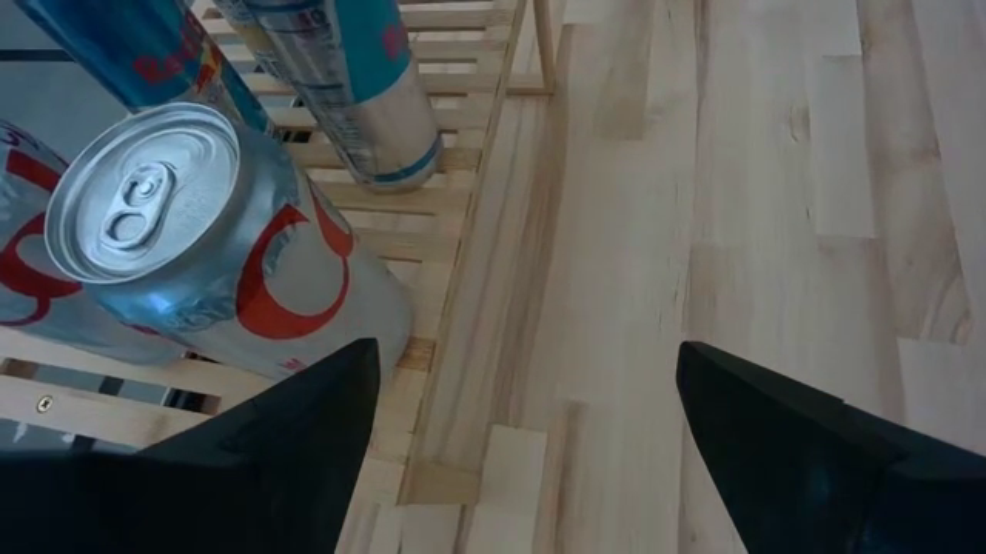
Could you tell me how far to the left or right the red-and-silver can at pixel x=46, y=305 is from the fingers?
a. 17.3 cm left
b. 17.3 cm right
a. 17.3 cm left
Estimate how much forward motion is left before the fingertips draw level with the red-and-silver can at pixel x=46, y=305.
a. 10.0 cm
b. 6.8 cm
b. 6.8 cm
